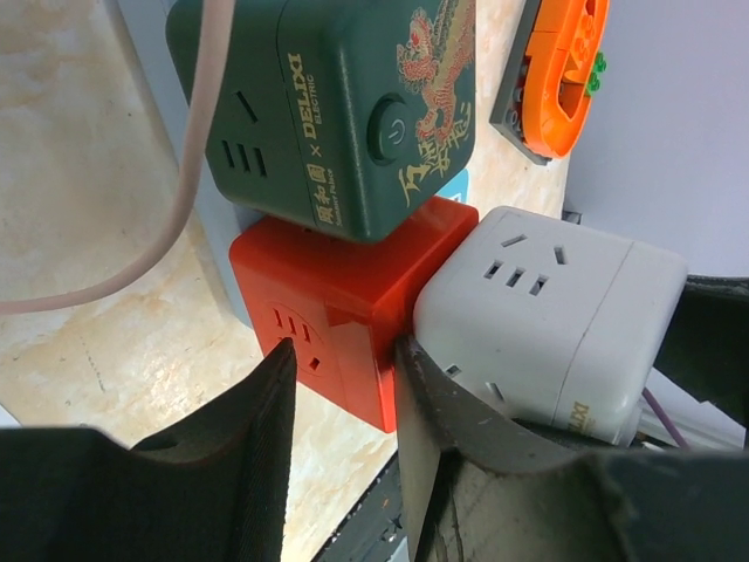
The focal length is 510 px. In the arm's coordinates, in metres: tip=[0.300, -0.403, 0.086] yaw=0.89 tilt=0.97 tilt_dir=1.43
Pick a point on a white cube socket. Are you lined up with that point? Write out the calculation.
White cube socket: pixel (547, 305)
Where the gripper would land if lowered vertically: (346, 346)
Gap right in the picture: about 0.018 m
Gap up in the picture: about 0.022 m
Picture right, in the arm's axes = (cos(yaw), sin(yaw)) = (cos(0.89), sin(0.89)) = (0.629, 0.777)
Picture up, in the arm's axes = (-sin(yaw), cos(yaw)) = (-0.777, 0.629)
Move = gap right * picture right + gap up * picture up = 0.018 * (0.629, 0.777) + 0.022 * (-0.777, 0.629) = (-0.006, 0.028) m
Target = tip + move = (0.300, -0.403) + (-0.006, 0.028) = (0.294, -0.375) m
Distance to move = sqrt((-0.006)^2 + 0.028^2) = 0.029 m
Lined up (within 0.02 m)? 0.029 >= 0.02, so no
